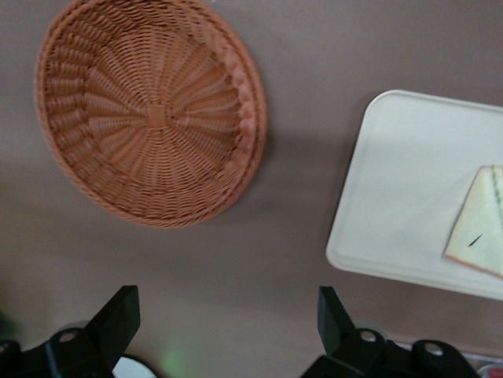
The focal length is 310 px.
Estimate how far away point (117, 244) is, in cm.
51.2
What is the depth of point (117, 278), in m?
0.540
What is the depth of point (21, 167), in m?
0.478
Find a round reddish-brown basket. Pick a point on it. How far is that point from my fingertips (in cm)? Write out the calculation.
Where the fingertips would meet: pixel (231, 290), depth ≈ 16.3 cm
Round reddish-brown basket: pixel (151, 100), depth ≈ 40.3 cm
Forward = object depth − fingertip depth = 40.3 − 16.3 = 24.0 cm
Right of the fingertips ≈ -12.4 cm
Down from the fingertips ≈ -17.5 cm
Total distance = √(forward² + right² + down²) = √(24.0² + (-12.4)² + (-17.5)²) = 32.2 cm
